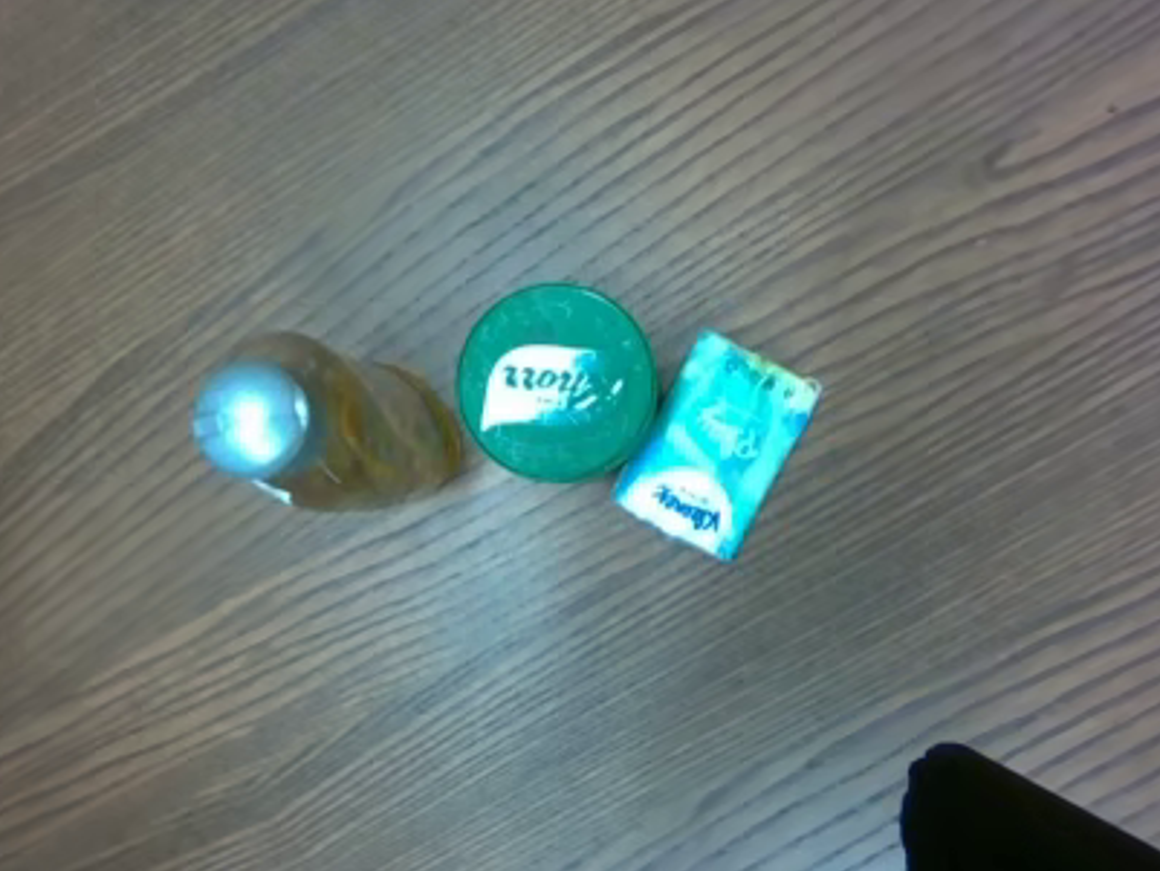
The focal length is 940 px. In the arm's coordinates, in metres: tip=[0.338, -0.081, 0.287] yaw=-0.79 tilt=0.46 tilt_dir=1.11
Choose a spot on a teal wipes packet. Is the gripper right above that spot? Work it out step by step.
Teal wipes packet: pixel (701, 473)
Going straight down, the gripper lands at: (574, 534)
Error right in the image ~ 0.049 m
Error up in the image ~ 0.026 m
Image right, in the arm's axes = (cos(yaw), sin(yaw)) = (cos(-0.79), sin(-0.79)) = (0.704, -0.710)
Image up, in the arm's axes = (-sin(yaw), cos(yaw)) = (0.710, 0.704)
Move = error right * image right + error up * image up = 0.049 * (0.704, -0.710) + 0.026 * (0.710, 0.704) = (0.053, -0.016) m
New position = tip + move = (0.338, -0.081) + (0.053, -0.016) = (0.391, -0.097) m
Distance to move = sqrt(0.053**2 + (-0.016)**2) = 0.055 m
Lined up (within 0.02 m)? 0.055 >= 0.02, so no
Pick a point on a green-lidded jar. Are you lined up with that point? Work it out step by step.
Green-lidded jar: pixel (559, 377)
Going straight down, the gripper lands at: (574, 534)
Error right in the image ~ -0.001 m
Error up in the image ~ 0.057 m
Image right, in the arm's axes = (cos(yaw), sin(yaw)) = (cos(-0.79), sin(-0.79)) = (0.704, -0.710)
Image up, in the arm's axes = (-sin(yaw), cos(yaw)) = (0.710, 0.704)
Move = error right * image right + error up * image up = -0.001 * (0.704, -0.710) + 0.057 * (0.710, 0.704) = (0.040, 0.041) m
New position = tip + move = (0.338, -0.081) + (0.040, 0.041) = (0.378, -0.040) m
Distance to move = sqrt(0.040**2 + 0.041**2) = 0.057 m
Lined up (within 0.02 m)? 0.057 >= 0.02, so no
